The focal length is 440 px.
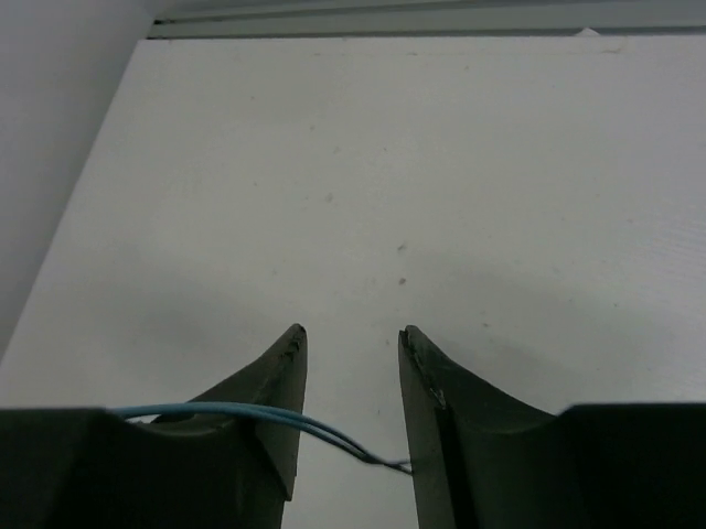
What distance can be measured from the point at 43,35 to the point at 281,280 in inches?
22.28

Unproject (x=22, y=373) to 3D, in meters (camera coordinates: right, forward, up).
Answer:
(-0.458, 0.585, -0.144)

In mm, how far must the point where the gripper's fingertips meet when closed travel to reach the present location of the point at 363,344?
186

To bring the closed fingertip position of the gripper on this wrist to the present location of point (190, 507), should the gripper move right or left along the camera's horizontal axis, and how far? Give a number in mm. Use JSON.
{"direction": "left", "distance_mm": 19}

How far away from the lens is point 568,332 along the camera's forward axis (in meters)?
0.261

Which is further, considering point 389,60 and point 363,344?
point 389,60

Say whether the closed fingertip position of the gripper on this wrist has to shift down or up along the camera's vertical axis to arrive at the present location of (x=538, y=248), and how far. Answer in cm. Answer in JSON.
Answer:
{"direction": "up", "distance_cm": 3.6}

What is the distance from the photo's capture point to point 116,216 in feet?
1.828

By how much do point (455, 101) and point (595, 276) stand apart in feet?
0.564

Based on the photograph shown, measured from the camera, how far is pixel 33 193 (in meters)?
0.665

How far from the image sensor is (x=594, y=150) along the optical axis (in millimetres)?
280

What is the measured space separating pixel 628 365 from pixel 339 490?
209 mm

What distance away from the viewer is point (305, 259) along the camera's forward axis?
1.248 feet

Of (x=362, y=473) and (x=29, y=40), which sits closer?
(x=362, y=473)

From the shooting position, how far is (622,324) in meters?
0.248

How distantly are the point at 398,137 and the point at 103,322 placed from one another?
41.3cm

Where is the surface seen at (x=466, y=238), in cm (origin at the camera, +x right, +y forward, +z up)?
(7.7, 30.9, 2.1)

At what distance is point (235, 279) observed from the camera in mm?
418

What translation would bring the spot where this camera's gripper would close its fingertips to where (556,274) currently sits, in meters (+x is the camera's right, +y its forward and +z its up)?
(0.127, 0.124, 0.019)

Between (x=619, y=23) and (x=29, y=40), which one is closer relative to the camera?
(x=619, y=23)

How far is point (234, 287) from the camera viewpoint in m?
0.415

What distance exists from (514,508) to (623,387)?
23.2cm

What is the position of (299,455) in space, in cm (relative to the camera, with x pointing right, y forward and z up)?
(-4.6, 33.5, -14.6)

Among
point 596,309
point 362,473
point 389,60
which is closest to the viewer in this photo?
point 596,309

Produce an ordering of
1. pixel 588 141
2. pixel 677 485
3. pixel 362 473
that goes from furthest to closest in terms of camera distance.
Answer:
1. pixel 362 473
2. pixel 588 141
3. pixel 677 485

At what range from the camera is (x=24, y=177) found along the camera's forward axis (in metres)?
0.651

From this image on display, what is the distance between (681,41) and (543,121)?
0.293 feet
